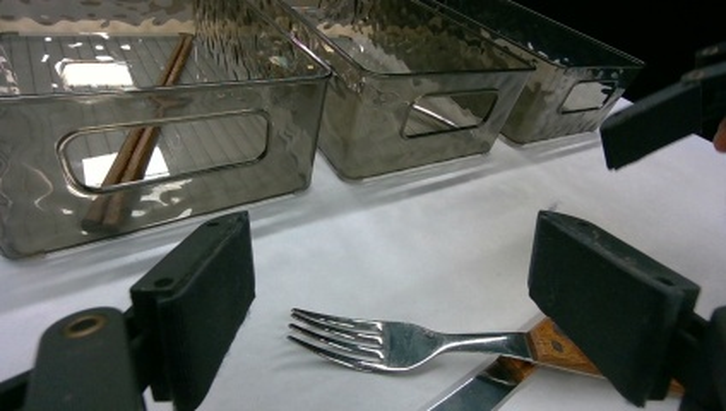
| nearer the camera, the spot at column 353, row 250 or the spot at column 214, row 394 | the spot at column 214, row 394 |
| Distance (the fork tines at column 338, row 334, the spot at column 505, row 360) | 3 inches |
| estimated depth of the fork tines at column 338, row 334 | 6 inches |
